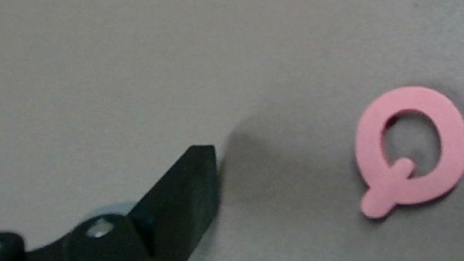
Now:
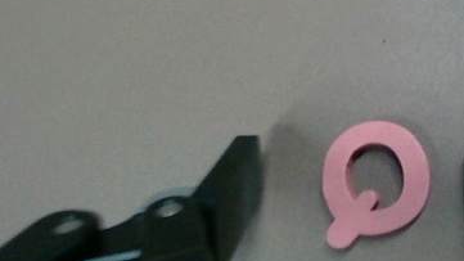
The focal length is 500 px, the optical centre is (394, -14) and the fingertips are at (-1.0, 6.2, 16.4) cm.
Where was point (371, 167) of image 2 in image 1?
[407, 134]
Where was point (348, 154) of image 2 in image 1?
[383, 121]
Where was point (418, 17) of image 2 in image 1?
out of view
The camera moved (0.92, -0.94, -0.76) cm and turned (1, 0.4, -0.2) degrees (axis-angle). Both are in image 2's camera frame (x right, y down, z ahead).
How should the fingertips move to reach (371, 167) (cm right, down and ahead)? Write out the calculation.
In image 1: (407, 134)
Lens distortion: small
Without the rotation = (407, 134) rotated by (-1, -0.4, 0.2) degrees = (403, 144)
Disparity in x = 403 - 371 = 32 px
Pixels from centre = 403 - 394 = 9 px
Depth = (focal length * move right - pixels from centre * move ahead) / disparity = (500 * 0.92 - 9 * (-0.76)) / 32 = (460 - (-6.84)) / 32 = 466.84 / 32 = 14.6 cm
Right of the camera = (x - centre x) * depth / focal length = (371 - 394) * 14.6 / 500 = -0.7 cm
Down from the camera = (y - centre y) * depth / focal length = (167 - (-14)) * 14.6 / 500 = 5.3 cm
Offset = (right, down, depth) - fingertips = (-0.7, 5.3, 14.6) - (-1.0, 6.2, 16.4) = (0.3, -0.9, -1.8) cm
Is that point where the fingertips would close? maybe
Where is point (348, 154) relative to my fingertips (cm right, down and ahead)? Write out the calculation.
In image 1: (383, 121)
Lens distortion: small
Without the rotation = (383, 121) rotated by (-1, -0.4, 0.2) degrees = (379, 130)
Disparity in x = 379 - 348 = 31 px
Pixels from centre = 379 - 394 = -15 px
Depth = (focal length * move right - pixels from centre * move ahead) / disparity = (500 * 0.92 - (-15) * (-0.76)) / 31 = (460 - 11.4) / 31 = 448.6 / 31 = 14.5 cm
Right of the camera = (x - centre x) * depth / focal length = (348 - 394) * 14.5 / 500 = -1.3 cm
Down from the camera = (y - centre y) * depth / focal length = (154 - (-14)) * 14.5 / 500 = 4.9 cm
Offset = (right, down, depth) - fingertips = (-1.3, 4.9, 14.5) - (-1.0, 6.2, 16.4) = (-0.3, -1.3, -1.9) cm
Is that point where the fingertips would close? maybe
